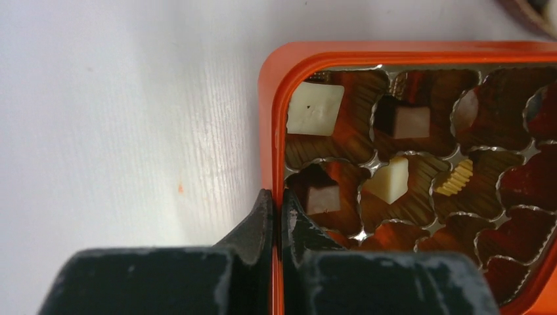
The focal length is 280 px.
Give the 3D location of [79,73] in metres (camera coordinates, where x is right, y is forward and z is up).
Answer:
(-0.136, 0.188, 0.057)

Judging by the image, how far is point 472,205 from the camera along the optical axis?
202 millimetres

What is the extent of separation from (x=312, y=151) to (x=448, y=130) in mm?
90

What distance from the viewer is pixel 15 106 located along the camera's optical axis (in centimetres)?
19.0

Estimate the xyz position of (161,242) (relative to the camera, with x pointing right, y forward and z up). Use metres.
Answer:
(-0.099, 0.229, -0.068)

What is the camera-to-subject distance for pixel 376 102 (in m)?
0.173

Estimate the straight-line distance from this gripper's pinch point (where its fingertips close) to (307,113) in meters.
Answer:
0.055

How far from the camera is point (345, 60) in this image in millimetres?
114

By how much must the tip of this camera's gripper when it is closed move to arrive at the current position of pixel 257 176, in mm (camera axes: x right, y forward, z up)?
(-18, 72, 4)

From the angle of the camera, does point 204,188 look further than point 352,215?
Yes

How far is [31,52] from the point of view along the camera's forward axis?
0.182 m

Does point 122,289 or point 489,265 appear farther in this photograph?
point 489,265

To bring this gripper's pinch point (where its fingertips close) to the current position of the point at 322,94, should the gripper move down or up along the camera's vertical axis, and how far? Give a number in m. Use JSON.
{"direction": "up", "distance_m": 0.057}

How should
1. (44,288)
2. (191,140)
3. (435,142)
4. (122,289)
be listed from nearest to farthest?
(122,289)
(435,142)
(191,140)
(44,288)

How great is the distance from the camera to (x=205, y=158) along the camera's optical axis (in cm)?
21.3

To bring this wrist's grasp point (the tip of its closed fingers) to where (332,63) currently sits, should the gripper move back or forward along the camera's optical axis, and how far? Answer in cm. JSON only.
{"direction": "back", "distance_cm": 3.7}

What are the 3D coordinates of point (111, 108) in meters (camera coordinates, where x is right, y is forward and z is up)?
(-0.120, 0.196, 0.035)

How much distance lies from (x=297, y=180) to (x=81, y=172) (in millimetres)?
160

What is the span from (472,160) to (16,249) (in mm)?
346

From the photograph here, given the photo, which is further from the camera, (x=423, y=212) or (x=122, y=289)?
(x=423, y=212)

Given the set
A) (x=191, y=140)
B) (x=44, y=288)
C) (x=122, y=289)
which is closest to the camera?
(x=122, y=289)

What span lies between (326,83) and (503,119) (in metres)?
0.119

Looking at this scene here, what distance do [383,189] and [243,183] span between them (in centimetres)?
10.3

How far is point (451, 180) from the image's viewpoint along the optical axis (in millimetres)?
199

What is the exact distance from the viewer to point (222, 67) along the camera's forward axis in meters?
0.196

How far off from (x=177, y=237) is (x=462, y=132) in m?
0.226

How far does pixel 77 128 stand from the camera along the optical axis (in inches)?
7.78
